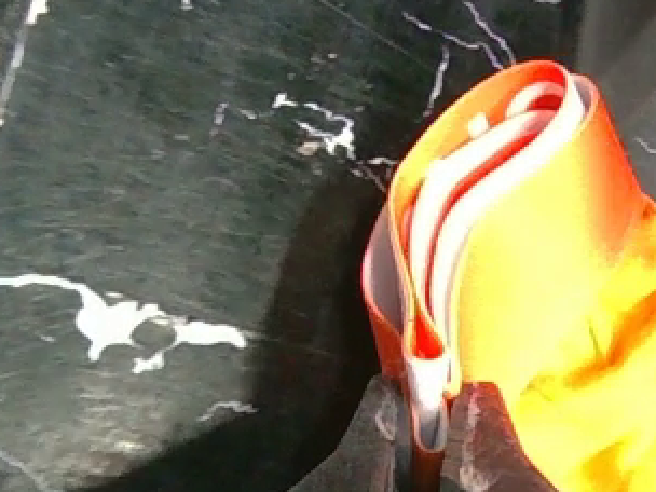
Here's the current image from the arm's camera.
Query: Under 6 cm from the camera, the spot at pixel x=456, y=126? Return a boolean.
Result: false
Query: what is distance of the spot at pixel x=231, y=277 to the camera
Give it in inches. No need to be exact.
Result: about 6 in
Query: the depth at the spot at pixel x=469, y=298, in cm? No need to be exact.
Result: about 15 cm
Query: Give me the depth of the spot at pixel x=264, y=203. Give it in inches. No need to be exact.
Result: about 7 in
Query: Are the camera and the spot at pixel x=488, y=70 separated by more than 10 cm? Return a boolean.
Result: true
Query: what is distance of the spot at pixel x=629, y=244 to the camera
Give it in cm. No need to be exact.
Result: about 17 cm
